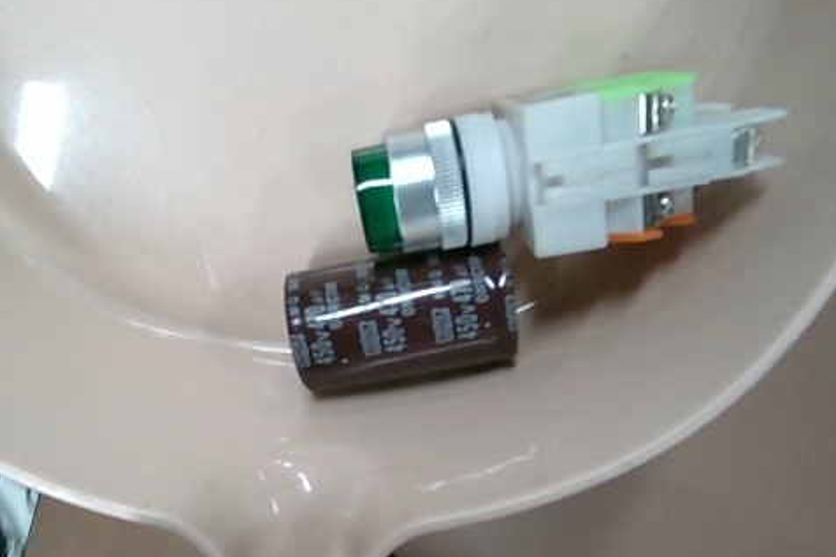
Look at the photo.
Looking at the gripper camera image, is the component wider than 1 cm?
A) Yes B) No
A
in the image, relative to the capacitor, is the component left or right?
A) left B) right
B
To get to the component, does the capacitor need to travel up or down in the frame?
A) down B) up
B
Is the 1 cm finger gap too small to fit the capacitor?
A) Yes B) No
A
